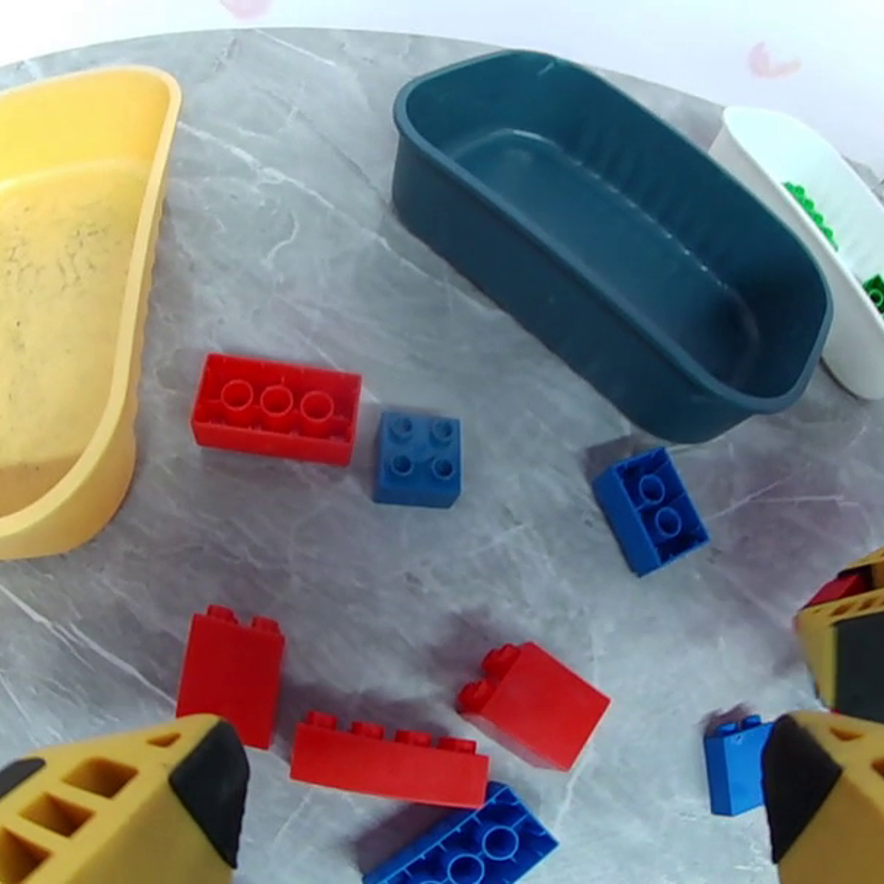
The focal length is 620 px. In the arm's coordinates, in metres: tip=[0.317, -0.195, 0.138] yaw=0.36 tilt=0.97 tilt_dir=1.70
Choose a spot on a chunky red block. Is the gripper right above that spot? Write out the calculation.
Chunky red block: at (543, 710)
Spot straight below the gripper: (407, 742)
Gap right in the image ~ 0.046 m
Gap up in the image ~ 0.012 m
Image right, in the arm's axes = (cos(yaw), sin(yaw)) = (cos(0.36), sin(0.36)) = (0.936, 0.352)
Image up, in the arm's axes = (-sin(yaw), cos(yaw)) = (-0.352, 0.936)
Move = gap right * image right + gap up * image up = 0.046 * (0.936, 0.352) + 0.012 * (-0.352, 0.936) = (0.039, 0.027) m
New position = tip + move = (0.317, -0.195) + (0.039, 0.027) = (0.356, -0.168) m
Distance to move = sqrt(0.039**2 + 0.027**2) = 0.047 m
Lined up (within 0.02 m)? 0.047 >= 0.02, so no
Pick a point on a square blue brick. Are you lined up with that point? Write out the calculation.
Square blue brick: at (418, 447)
Spot straight below the gripper: (407, 742)
Gap right in the image ~ 0.001 m
Gap up in the image ~ 0.111 m
Image right, in the arm's axes = (cos(yaw), sin(yaw)) = (cos(0.36), sin(0.36)) = (0.936, 0.352)
Image up, in the arm's axes = (-sin(yaw), cos(yaw)) = (-0.352, 0.936)
Move = gap right * image right + gap up * image up = 0.001 * (0.936, 0.352) + 0.111 * (-0.352, 0.936) = (-0.038, 0.104) m
New position = tip + move = (0.317, -0.195) + (-0.038, 0.104) = (0.279, -0.091) m
Distance to move = sqrt((-0.038)**2 + 0.104**2) = 0.111 m
Lined up (within 0.02 m)? 0.111 >= 0.02, so no
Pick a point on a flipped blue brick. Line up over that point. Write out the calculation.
Flipped blue brick: at (647, 508)
Spot straight below the gripper: (407, 742)
Gap right in the image ~ 0.102 m
Gap up in the image ~ 0.098 m
Image right, in the arm's axes = (cos(yaw), sin(yaw)) = (cos(0.36), sin(0.36)) = (0.936, 0.352)
Image up, in the arm's axes = (-sin(yaw), cos(yaw)) = (-0.352, 0.936)
Move = gap right * image right + gap up * image up = 0.102 * (0.936, 0.352) + 0.098 * (-0.352, 0.936) = (0.061, 0.128) m
New position = tip + move = (0.317, -0.195) + (0.061, 0.128) = (0.378, -0.067) m
Distance to move = sqrt(0.061**2 + 0.128**2) = 0.142 m
Lined up before moving (within 0.02 m)? 0.142 >= 0.02, so no
